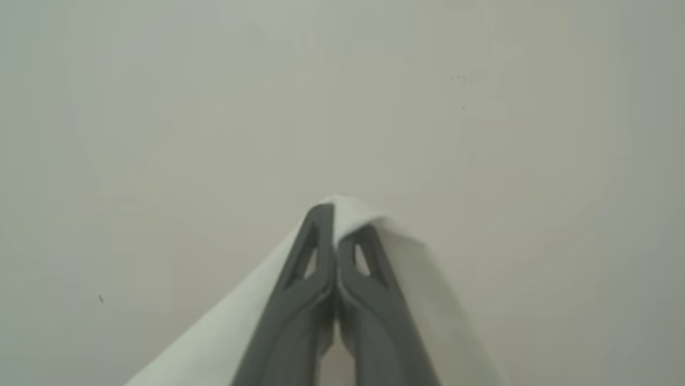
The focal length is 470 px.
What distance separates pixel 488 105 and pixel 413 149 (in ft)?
0.210

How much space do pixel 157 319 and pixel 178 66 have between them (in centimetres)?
24.9

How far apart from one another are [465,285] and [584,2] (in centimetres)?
24.5

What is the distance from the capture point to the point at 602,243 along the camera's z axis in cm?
38.6

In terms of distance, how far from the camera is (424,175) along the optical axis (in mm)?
364

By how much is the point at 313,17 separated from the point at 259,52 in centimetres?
5.1

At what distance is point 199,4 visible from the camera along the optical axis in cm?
39.0

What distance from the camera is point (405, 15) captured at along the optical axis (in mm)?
355

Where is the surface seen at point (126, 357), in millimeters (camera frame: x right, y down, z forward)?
(-227, 173, 493)

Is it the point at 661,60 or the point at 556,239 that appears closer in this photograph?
the point at 661,60

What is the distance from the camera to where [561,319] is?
0.406 meters

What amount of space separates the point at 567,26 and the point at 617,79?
0.052 m

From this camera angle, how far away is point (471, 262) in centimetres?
40.7

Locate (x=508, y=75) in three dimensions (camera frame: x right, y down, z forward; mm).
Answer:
(122, -86, 341)

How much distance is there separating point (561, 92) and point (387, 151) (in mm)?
133

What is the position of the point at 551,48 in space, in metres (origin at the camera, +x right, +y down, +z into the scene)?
(0.152, -0.105, 0.336)

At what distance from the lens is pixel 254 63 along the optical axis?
380 millimetres

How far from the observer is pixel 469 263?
407 millimetres

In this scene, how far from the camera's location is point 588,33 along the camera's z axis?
330 mm
